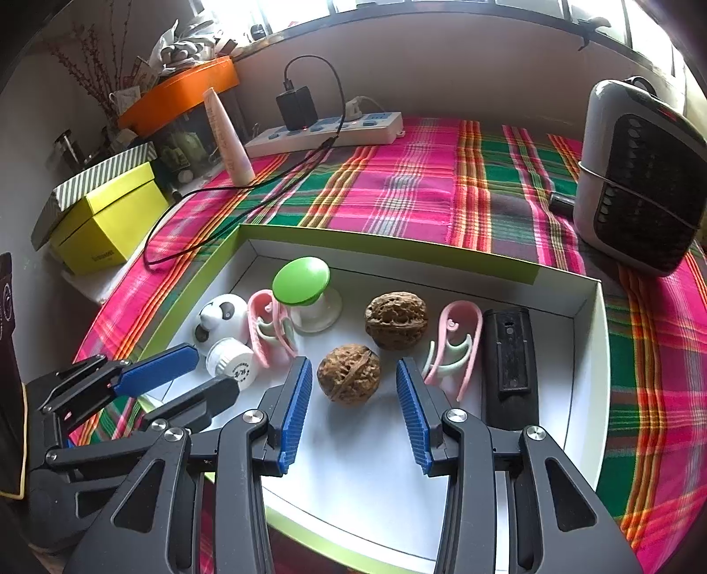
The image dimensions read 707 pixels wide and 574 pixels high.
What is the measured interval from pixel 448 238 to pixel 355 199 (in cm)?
9.7

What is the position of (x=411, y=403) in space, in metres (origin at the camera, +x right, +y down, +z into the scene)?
(0.022, 0.038, 0.090)

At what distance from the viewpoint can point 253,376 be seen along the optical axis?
0.479ft

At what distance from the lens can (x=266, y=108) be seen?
0.458m

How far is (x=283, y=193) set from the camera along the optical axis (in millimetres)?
281

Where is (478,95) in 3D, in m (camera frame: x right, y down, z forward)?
(0.210, -0.332, 0.321)

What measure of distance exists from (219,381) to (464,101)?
0.499 meters

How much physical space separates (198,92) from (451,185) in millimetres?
455

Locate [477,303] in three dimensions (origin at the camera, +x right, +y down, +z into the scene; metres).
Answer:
(0.073, 0.004, 0.144)

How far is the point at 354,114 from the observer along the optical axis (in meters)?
0.325

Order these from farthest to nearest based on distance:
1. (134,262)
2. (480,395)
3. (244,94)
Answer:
(244,94) > (134,262) > (480,395)

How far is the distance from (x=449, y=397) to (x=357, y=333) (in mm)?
62

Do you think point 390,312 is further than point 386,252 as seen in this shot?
No

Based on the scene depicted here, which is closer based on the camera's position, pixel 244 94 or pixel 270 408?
pixel 270 408

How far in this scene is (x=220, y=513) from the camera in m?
0.040

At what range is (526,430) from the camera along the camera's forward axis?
6.5cm

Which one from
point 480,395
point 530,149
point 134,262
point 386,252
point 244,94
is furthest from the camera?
point 244,94

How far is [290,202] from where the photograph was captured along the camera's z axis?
10.21 inches

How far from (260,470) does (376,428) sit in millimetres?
68

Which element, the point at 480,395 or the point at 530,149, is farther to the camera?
the point at 530,149

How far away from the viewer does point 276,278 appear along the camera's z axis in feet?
0.494

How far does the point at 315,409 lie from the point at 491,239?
0.530ft

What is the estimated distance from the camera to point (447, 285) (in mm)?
151
